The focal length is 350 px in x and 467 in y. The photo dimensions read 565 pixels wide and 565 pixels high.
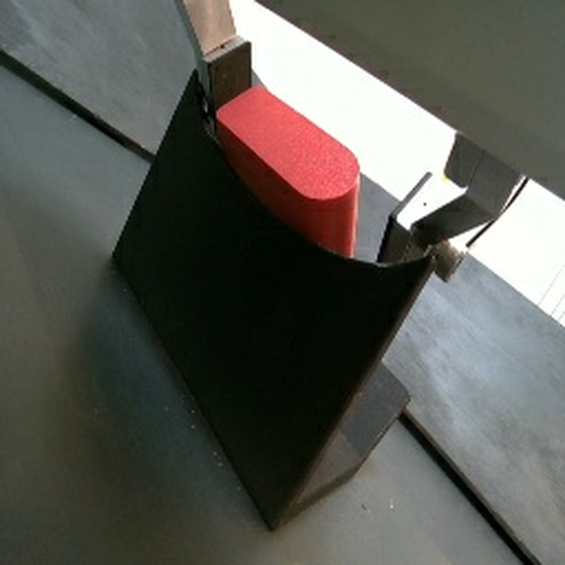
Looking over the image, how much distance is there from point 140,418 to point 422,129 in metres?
0.57

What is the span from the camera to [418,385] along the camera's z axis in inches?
12.21

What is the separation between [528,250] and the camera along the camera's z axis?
1.519ft

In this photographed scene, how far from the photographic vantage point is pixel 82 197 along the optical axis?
189 mm

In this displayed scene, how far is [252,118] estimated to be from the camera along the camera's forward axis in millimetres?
130

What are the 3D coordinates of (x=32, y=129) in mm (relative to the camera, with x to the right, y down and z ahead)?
(-151, -73, 212)

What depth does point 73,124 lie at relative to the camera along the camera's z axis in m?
0.29

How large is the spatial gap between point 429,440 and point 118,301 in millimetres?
263

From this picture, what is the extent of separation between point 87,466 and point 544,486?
0.33 metres

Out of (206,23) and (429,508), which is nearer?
(206,23)

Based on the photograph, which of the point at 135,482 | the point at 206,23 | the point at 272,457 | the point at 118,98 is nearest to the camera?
the point at 135,482

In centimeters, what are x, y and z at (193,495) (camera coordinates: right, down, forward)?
(-2.2, 4.3, 9.3)

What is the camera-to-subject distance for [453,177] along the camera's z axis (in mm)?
94

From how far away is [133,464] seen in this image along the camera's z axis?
8.8cm

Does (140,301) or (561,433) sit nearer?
(140,301)

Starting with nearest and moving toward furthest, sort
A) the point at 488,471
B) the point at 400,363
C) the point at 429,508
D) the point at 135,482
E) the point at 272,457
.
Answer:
the point at 135,482 < the point at 272,457 < the point at 429,508 < the point at 488,471 < the point at 400,363

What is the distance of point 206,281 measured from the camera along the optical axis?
0.426 feet

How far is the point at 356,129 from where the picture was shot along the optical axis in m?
0.61

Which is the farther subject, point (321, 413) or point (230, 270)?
point (230, 270)

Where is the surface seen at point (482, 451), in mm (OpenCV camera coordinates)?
(168, 102, 279)

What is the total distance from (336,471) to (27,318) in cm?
11.6

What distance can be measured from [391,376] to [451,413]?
0.15 metres
